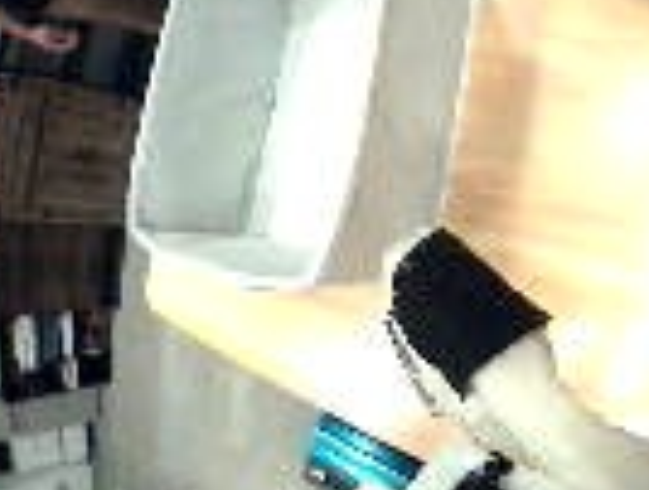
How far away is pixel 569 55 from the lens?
26.1 centimetres

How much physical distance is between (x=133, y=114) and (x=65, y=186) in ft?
2.044

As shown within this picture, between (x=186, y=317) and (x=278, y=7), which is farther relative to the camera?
(x=186, y=317)

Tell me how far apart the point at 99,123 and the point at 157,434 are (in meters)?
1.965

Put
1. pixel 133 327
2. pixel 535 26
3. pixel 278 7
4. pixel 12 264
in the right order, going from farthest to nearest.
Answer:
1. pixel 133 327
2. pixel 12 264
3. pixel 278 7
4. pixel 535 26

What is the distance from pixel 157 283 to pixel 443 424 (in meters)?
0.499

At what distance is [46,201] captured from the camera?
1.750m

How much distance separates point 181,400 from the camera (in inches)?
72.24

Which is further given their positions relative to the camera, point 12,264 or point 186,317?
point 12,264

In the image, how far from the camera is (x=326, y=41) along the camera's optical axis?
0.395 m

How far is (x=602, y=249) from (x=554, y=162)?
8.0 centimetres

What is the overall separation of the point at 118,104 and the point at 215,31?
2.121 m

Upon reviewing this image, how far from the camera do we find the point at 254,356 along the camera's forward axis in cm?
45.4

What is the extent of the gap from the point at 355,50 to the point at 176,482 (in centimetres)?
245.4

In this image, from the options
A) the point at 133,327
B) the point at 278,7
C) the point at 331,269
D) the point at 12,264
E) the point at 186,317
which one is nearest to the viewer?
the point at 331,269

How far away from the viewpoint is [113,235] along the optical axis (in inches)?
87.88

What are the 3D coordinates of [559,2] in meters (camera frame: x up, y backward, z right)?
(0.224, -0.262, 0.208)

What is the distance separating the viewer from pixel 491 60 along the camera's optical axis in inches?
11.87

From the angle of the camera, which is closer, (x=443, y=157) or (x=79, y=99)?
(x=443, y=157)

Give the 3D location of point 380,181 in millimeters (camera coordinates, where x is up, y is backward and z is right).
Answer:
(39, -224, 34)

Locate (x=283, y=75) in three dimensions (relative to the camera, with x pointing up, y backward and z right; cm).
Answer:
(20.7, -42.8, -4.8)

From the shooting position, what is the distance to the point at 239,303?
47.1 cm

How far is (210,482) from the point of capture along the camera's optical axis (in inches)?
66.62
